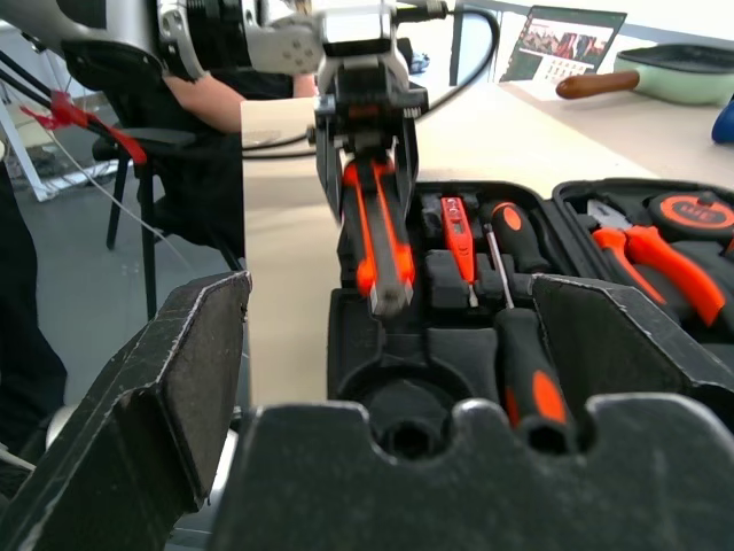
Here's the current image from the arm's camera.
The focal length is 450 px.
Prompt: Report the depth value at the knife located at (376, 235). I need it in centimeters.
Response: Roughly 23.1 cm.

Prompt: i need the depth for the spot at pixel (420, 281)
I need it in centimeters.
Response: The spot at pixel (420, 281) sits about 26.8 cm away.

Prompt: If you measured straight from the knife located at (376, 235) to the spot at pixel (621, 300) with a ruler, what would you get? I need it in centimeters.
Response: Roughly 16.3 cm in a straight line.

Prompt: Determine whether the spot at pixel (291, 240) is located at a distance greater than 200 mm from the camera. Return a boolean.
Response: True

